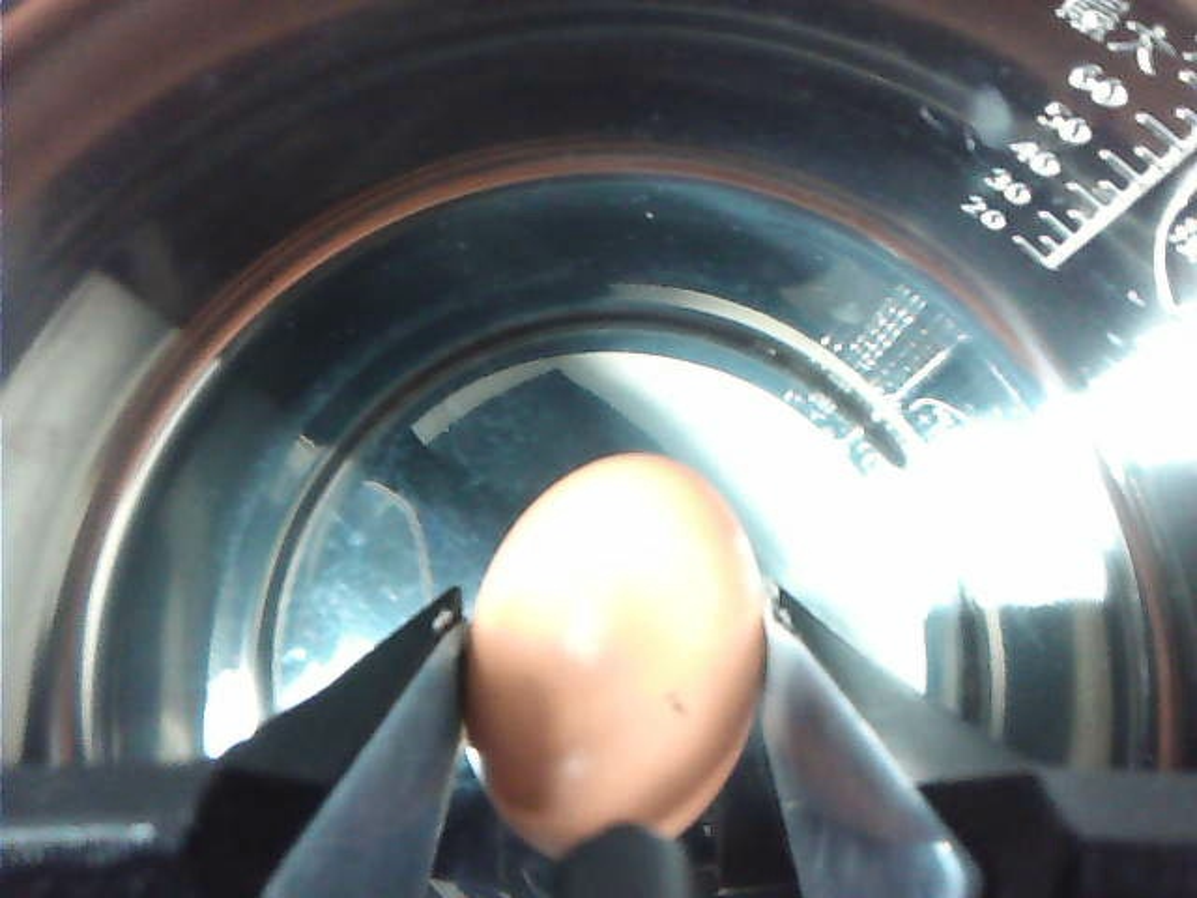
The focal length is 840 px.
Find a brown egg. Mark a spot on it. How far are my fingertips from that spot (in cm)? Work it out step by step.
Where the fingertips would meet: pixel (612, 609), depth ≈ 13.4 cm
Brown egg: pixel (618, 650), depth ≈ 11.1 cm
Forward = object depth − fingertip depth = 11.1 − 13.4 = -2.3 cm
Right of the fingertips ≈ 0.1 cm
Down from the fingertips ≈ 0.1 cm
Total distance = √(forward² + right² + down²) = √((-2.3)² + 0.1² + 0.1²) = 2.3 cm
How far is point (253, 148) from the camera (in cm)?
14.0
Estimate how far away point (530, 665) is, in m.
0.113
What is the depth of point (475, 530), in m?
0.182
